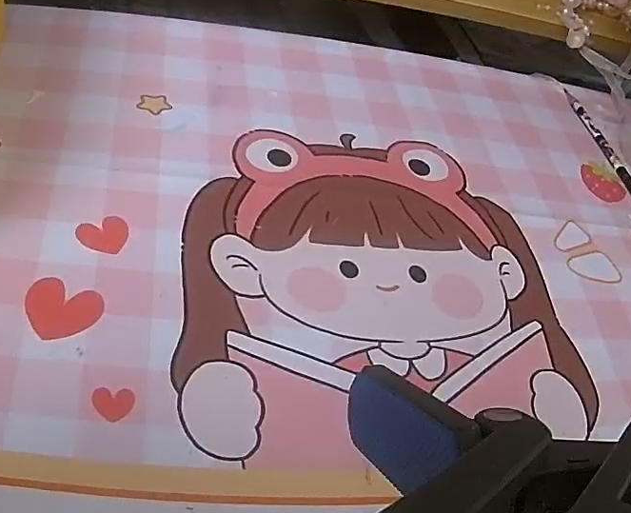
what is distance of pixel <597, 426> to the camera
Answer in a sentence.
Pixel <597, 426> sits about 32.0cm away.

I need the actual distance from pixel <510, 289> to pixel <79, 410>, not the on-screen one. Answer in a sentence.
It's about 22.5cm.

Give me the range from the camera to pixel <510, 289>. Tell me briefly.
Close to 36.7cm.

From where this photo was taken, how far away is pixel <269, 270>? Tell me briefly.
33.4cm from the camera.

